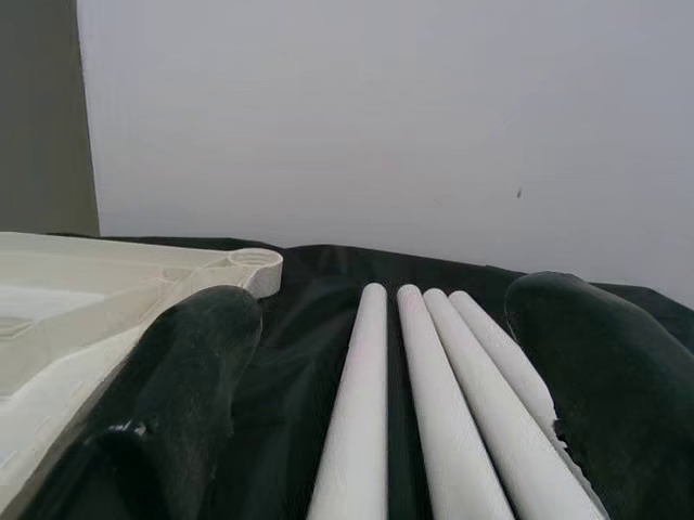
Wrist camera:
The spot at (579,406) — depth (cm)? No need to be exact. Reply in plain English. The spot at (579,406) sits 8 centimetres from the camera.
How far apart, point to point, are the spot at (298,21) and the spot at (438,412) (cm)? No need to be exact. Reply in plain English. The spot at (298,21) and the spot at (438,412) sit about 45 centimetres from each other.
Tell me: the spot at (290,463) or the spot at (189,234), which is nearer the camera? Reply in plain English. Looking at the spot at (290,463) and the spot at (189,234), what sits nearer the lens is the spot at (290,463).
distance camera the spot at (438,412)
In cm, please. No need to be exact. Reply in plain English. Relative to the camera, the spot at (438,412) sits at a depth of 22 centimetres.
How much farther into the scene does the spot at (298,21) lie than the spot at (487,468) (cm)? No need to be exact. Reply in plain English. The spot at (298,21) sits deeper in the scene than the spot at (487,468), by 31 centimetres.
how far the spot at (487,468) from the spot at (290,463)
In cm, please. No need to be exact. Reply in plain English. Measured point to point, the spot at (487,468) and the spot at (290,463) are 9 centimetres apart.
